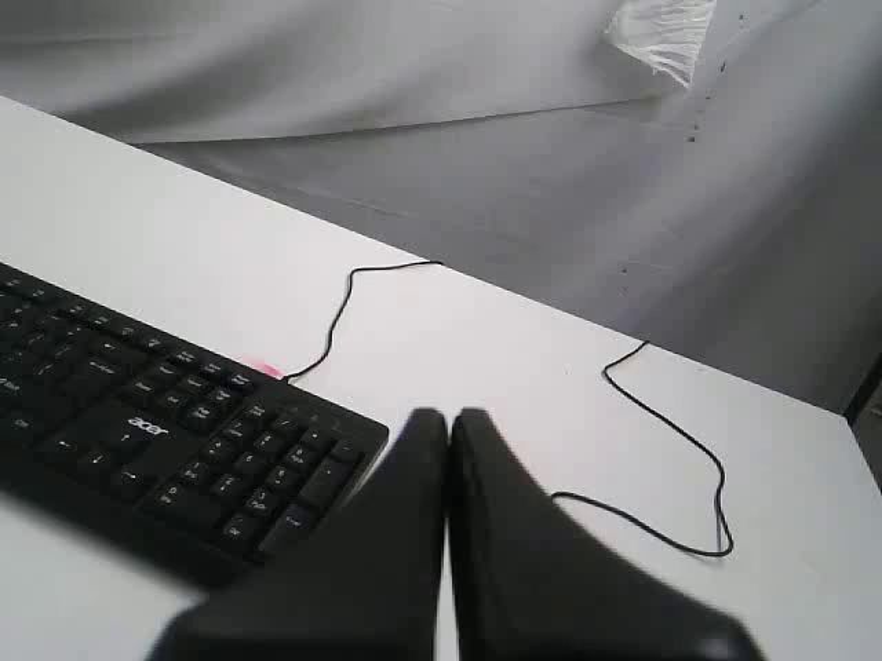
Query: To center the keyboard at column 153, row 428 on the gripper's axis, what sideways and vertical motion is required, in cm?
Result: left: 15.3 centimetres, down: 11.8 centimetres
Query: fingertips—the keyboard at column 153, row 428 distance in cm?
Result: 29.4 centimetres
